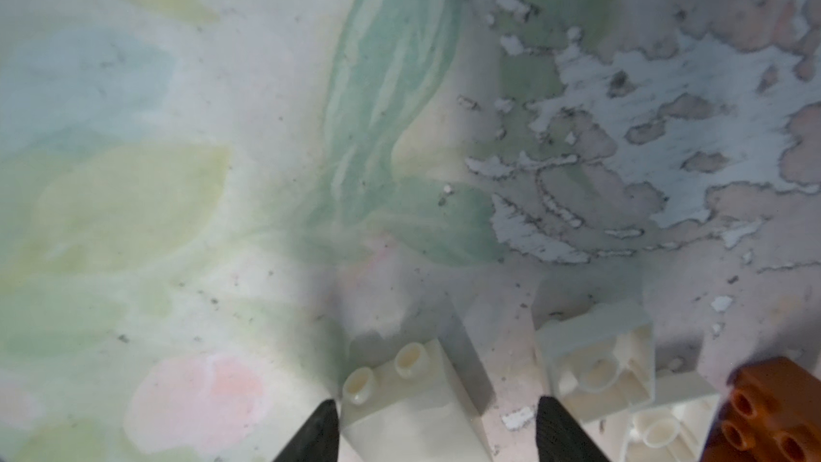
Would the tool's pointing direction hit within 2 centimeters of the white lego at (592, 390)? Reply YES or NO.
NO

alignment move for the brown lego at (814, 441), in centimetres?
Right 11.9 centimeters, down 1.5 centimeters

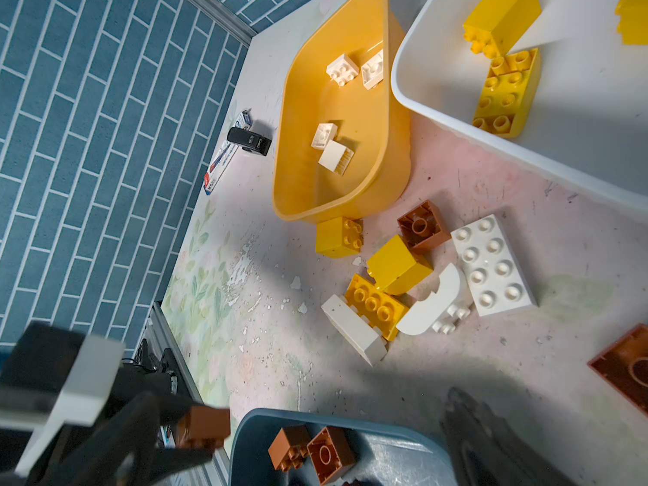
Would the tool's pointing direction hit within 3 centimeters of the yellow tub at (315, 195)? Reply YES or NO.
NO

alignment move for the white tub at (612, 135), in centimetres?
Right 20.7 centimeters, up 5.9 centimeters

